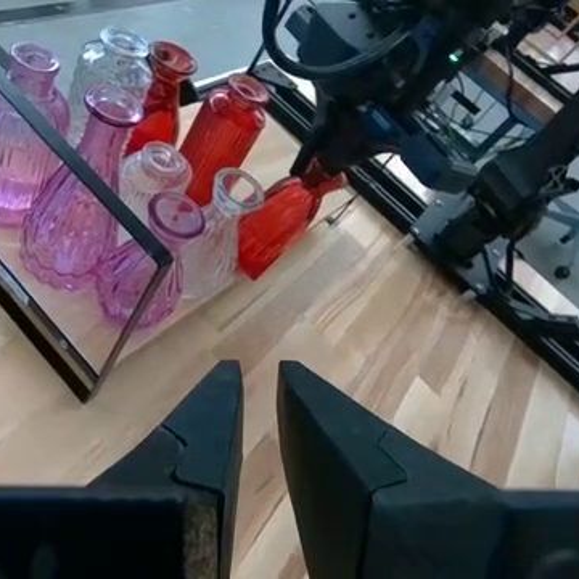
Prompt: If a plate must go to the left of both the red vase seen at <222, 135> and the pink vase seen at <126, 272> in the image, which one must it go beside, the pink vase seen at <126, 272> or the red vase seen at <222, 135>?
Response: the pink vase

Prompt: Would sliding the red vase seen at <222, 135> a little leftward in the image bring it nearer to the pink vase seen at <126, 272>?
Response: yes

